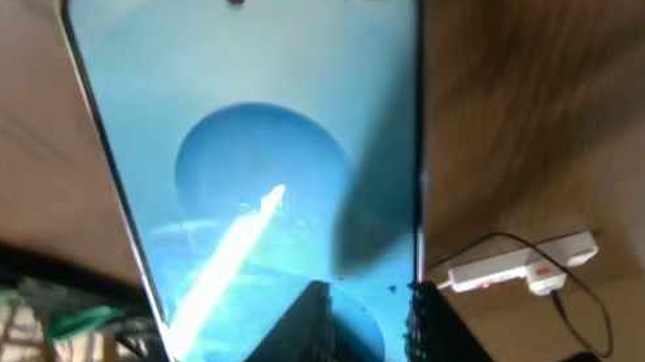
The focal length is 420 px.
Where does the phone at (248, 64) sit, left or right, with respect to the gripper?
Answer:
left
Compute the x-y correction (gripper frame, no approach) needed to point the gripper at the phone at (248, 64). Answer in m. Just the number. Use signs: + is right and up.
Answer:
[-0.023, 0.052]
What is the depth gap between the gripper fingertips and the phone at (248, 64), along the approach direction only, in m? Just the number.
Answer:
0.013
